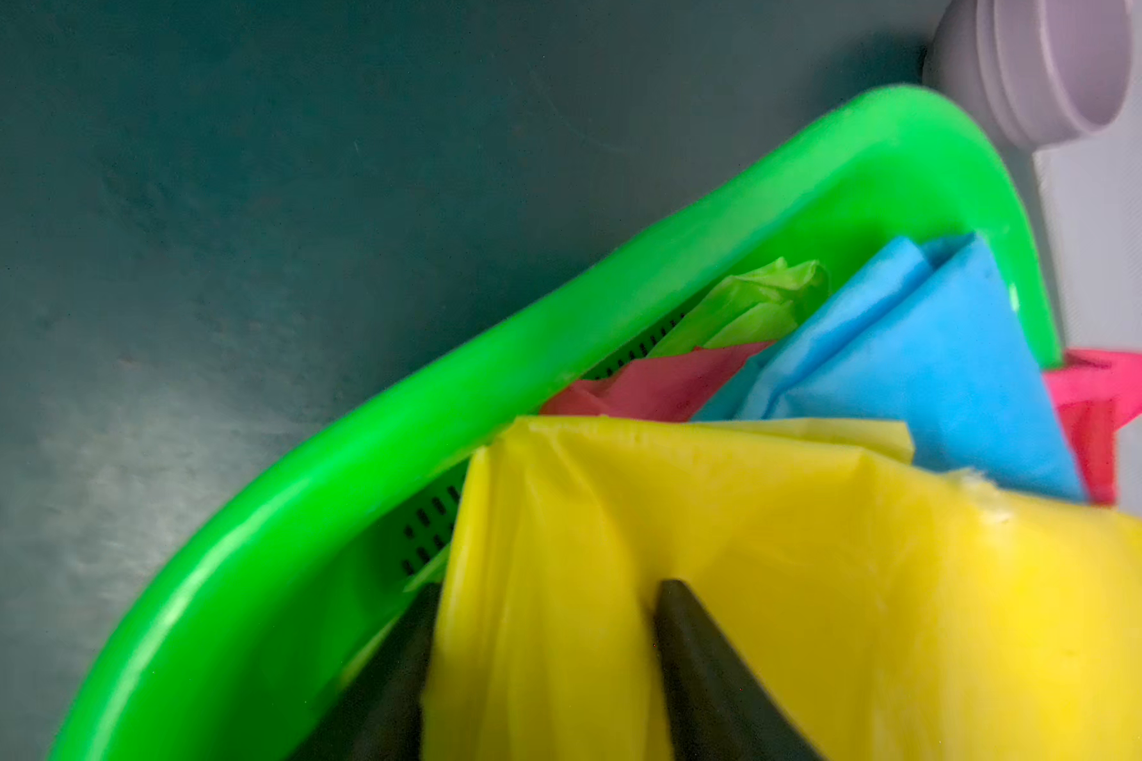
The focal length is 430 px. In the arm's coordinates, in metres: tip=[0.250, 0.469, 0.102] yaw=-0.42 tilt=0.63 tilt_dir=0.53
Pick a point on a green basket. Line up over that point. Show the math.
Green basket: pixel (230, 655)
Where the gripper would land: (555, 620)
Gap right in the picture ≈ -0.060 m
Gap up in the picture ≈ 0.006 m, after correcting for the viewing angle (in raw pixels, the point is below the landing spot)
Picture right, in the arm's axes = (cos(yaw), sin(yaw)) = (cos(-0.42), sin(-0.42)) = (0.913, -0.408)
Picture up, in the arm's axes = (-sin(yaw), cos(yaw)) = (0.408, 0.913)
Move = gap right × picture right + gap up × picture up = -0.060 × (0.913, -0.408) + 0.006 × (0.408, 0.913) = (-0.052, 0.030) m
Goal = tip + move = (0.250, 0.469) + (-0.052, 0.030) = (0.198, 0.499) m
Length of the move = √((-0.052)² + 0.030²) = 0.060 m
Already lined up (within 0.02 m)? 0.060 ≥ 0.02, so no
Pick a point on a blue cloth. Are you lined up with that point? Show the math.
Blue cloth: pixel (913, 351)
Where the gripper would land: (555, 620)
Gap right in the picture ≈ 0.120 m
Gap up in the picture ≈ 0.058 m
Picture right, in the arm's axes = (cos(yaw), sin(yaw)) = (cos(-0.42), sin(-0.42)) = (0.913, -0.408)
Picture up, in the arm's axes = (-sin(yaw), cos(yaw)) = (0.408, 0.913)
Move = gap right × picture right + gap up × picture up = 0.120 × (0.913, -0.408) + 0.058 × (0.408, 0.913) = (0.133, 0.004) m
Goal = tip + move = (0.250, 0.469) + (0.133, 0.004) = (0.383, 0.473) m
Length of the move = √(0.133² + 0.004²) = 0.133 m
Lined up (within 0.02 m)? 0.133 ≥ 0.02, so no
